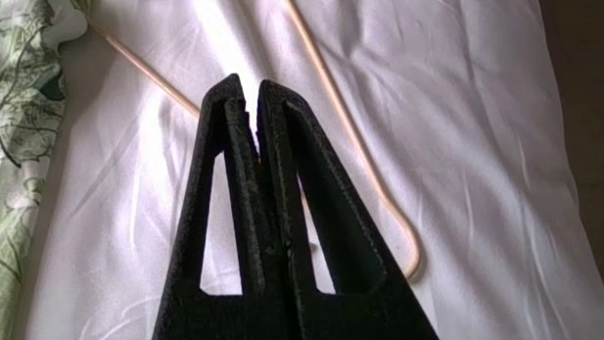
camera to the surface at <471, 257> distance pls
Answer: Roughly 0.317 m.
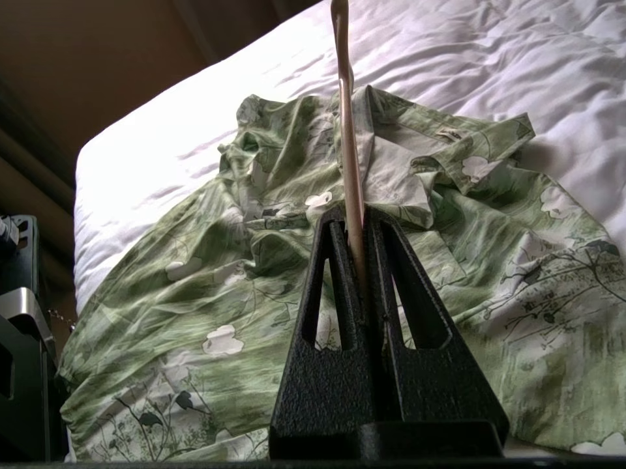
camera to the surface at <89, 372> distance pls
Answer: Roughly 0.468 m.
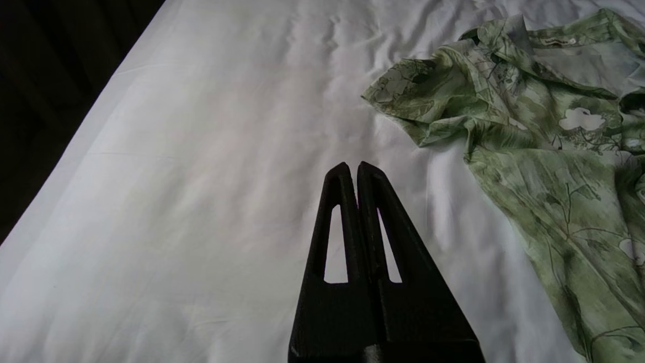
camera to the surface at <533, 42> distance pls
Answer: Roughly 0.578 m.
